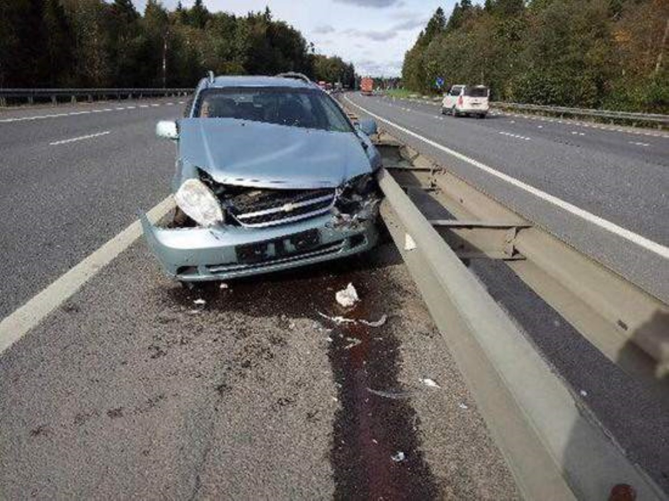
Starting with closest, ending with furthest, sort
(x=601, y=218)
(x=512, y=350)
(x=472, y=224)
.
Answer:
1. (x=512, y=350)
2. (x=472, y=224)
3. (x=601, y=218)

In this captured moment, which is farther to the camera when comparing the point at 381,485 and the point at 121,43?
the point at 121,43

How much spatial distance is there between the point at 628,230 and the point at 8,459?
244 inches

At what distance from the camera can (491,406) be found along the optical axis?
175 centimetres

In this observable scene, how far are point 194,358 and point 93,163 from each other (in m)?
7.69

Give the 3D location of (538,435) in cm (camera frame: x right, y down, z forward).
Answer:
(53, 48, 148)

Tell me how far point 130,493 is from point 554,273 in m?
2.12

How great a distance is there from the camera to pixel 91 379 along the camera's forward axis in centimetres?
279

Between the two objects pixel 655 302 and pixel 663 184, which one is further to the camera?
pixel 663 184

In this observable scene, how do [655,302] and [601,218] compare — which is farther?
[601,218]

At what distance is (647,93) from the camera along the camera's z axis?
107ft

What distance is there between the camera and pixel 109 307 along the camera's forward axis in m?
3.65

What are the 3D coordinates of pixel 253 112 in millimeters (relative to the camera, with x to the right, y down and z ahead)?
(-821, -1394, 5762)

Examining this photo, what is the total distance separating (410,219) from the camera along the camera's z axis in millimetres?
3494

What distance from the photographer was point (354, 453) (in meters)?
2.30

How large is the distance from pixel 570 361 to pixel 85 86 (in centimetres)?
5867

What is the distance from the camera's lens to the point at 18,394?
8.66ft

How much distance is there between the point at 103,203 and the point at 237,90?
2.07 m

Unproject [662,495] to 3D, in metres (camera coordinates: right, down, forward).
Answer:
(0.73, 0.54, 1.26)

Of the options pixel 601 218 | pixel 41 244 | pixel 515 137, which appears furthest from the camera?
pixel 515 137

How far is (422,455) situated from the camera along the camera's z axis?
2307 millimetres

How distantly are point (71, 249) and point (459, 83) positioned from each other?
78323 millimetres

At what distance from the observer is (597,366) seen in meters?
3.13
